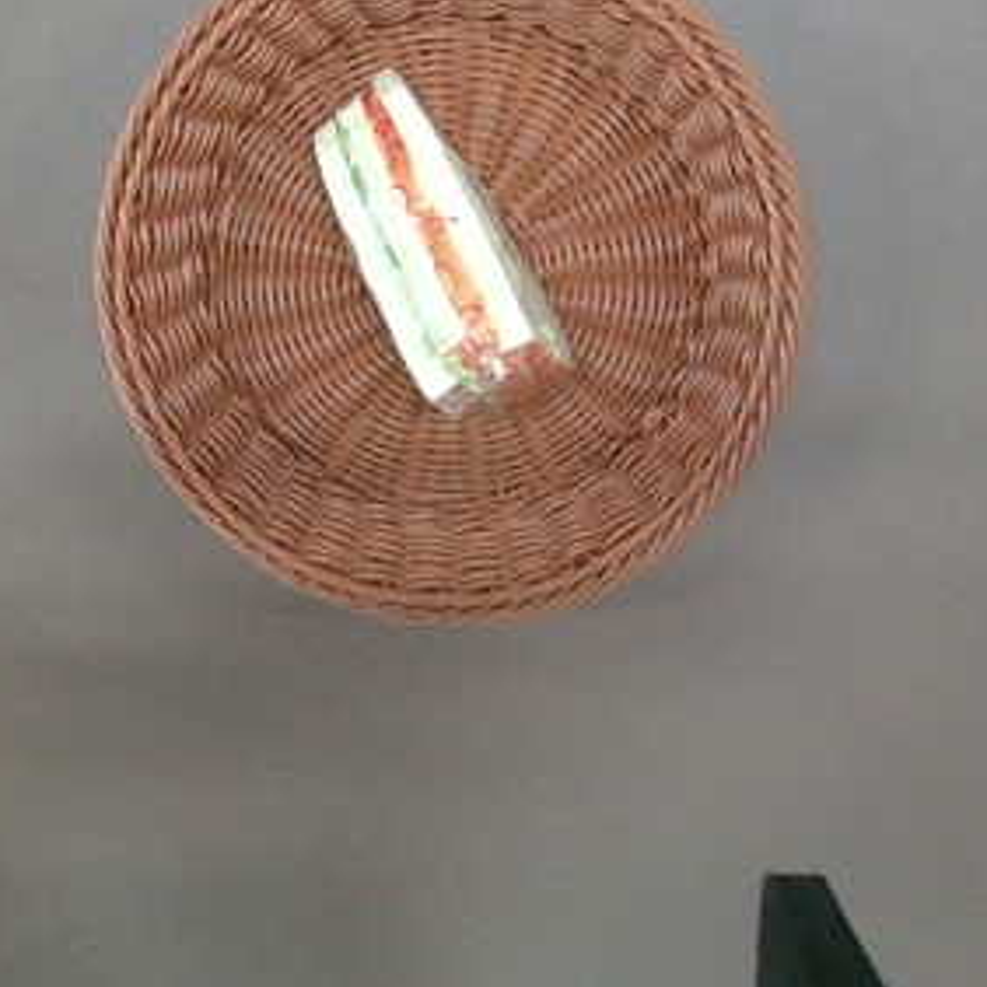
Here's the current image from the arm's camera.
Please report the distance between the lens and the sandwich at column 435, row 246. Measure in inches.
The depth is 20.0 inches.
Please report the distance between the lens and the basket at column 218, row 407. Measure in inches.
The depth is 23.8 inches.
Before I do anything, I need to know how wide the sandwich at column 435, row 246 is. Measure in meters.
Around 0.057 meters across.
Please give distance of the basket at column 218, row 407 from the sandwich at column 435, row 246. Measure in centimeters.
Approximately 14.8 centimeters.
